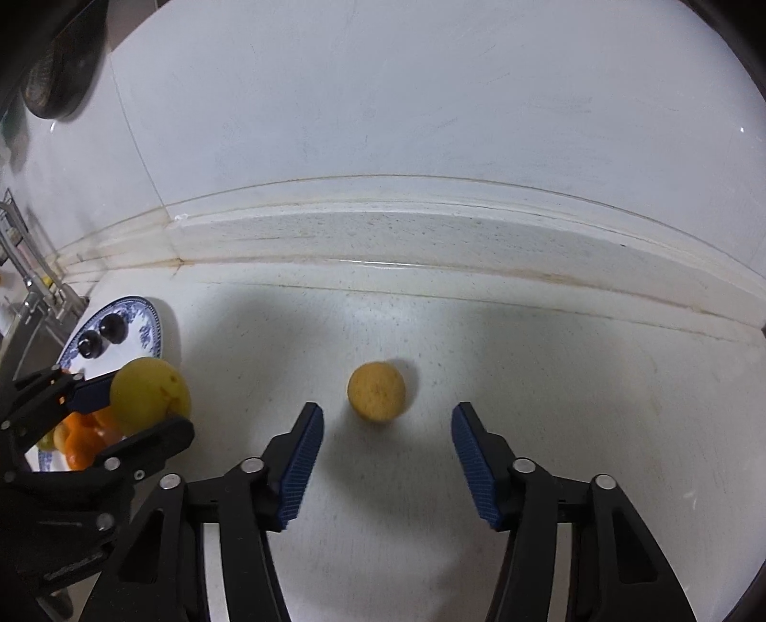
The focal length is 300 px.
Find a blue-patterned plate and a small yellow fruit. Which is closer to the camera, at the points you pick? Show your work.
Blue-patterned plate: pixel (144, 331), depth ≈ 18.0 cm
Small yellow fruit: pixel (376, 385), depth ≈ 12.9 cm
Compare the depths: 12.9 < 18.0
Closer to the camera: small yellow fruit
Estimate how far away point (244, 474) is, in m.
0.070
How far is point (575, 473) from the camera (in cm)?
11.2
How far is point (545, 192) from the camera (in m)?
0.153
